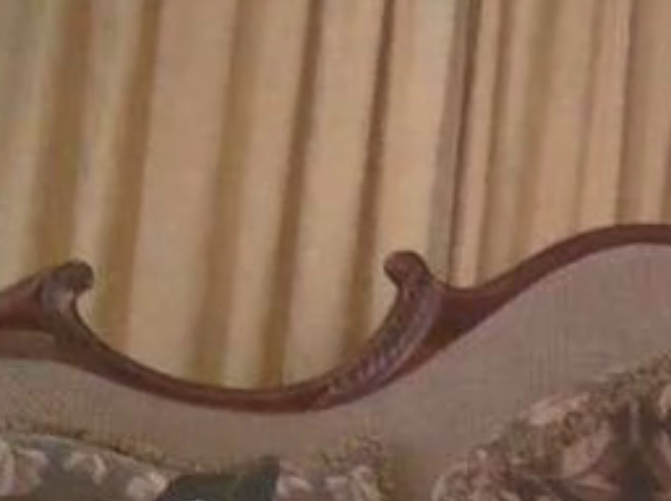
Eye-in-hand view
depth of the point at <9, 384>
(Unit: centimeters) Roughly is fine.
164 cm.
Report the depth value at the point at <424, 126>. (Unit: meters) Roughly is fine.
2.32 m.
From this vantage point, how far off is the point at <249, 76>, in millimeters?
2294 mm.
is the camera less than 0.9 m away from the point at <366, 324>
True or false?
False.
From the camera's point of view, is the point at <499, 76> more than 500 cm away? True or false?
False.
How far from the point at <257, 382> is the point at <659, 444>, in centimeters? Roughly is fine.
99 cm.
